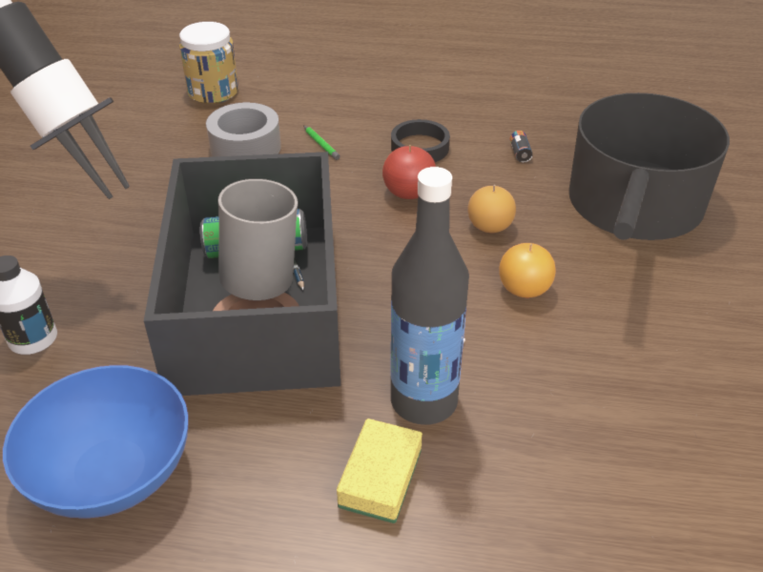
Tell me the distance from the camera to the bottle at (428, 310). (in feet) Leave out the unit. 2.7
How far away from the viewer does the bowl at (96, 441) sit, in feet? Leave out the unit. 3.0
Next, the distance between the bottle at (428, 310) and the sponge at (380, 471). (in feet) Leave out the unit. 0.6
Tell which is farther away: the mug at (257, 244) or pixel (639, 88). pixel (639, 88)
Find the real distance, not the image one, between the mug at (257, 244) and the bowl at (96, 441). (in feet) Leave out the unit. 0.9
need distance pixel (257, 106) to pixel (604, 205)
(in feet) Leave out the unit. 1.8
please estimate depth for the sponge at (380, 471)
(in feet) Leave out the unit. 2.8
Checking: how far is pixel (257, 106) from my camera right now, in feet? Leave out the unit. 4.4
